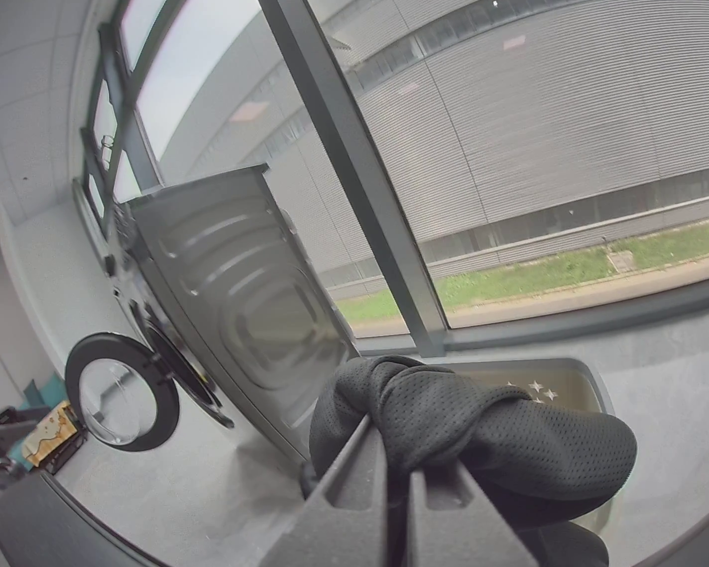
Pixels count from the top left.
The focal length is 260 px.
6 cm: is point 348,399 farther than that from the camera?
yes
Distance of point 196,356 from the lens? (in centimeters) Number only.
45.9
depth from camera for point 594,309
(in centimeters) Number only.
61.6
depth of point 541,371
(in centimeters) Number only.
30.3
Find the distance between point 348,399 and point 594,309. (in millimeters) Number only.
927
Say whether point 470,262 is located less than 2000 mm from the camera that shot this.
yes
